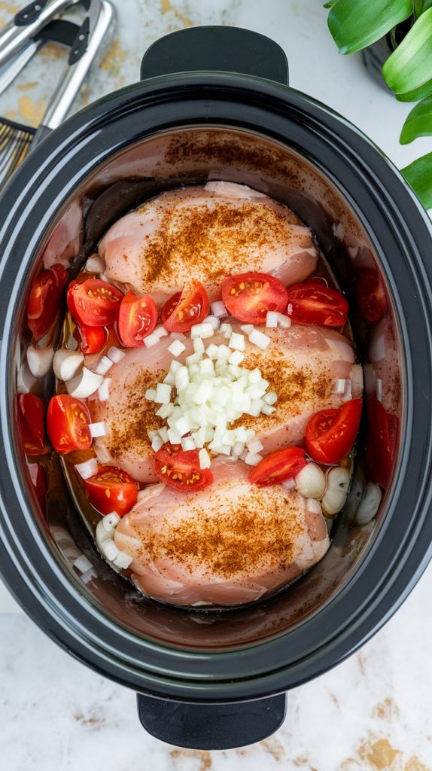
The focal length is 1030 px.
longest dimension the raw chicken breast at 279,364
In meters, please. 0.156 m.
longest dimension the garlic clove at 336,490
In meters, please. 0.030 m.
Estimate the dark ceramic pot interior at 369,339's real width, not how big it looks in the image. In meters, please. 0.219 m.
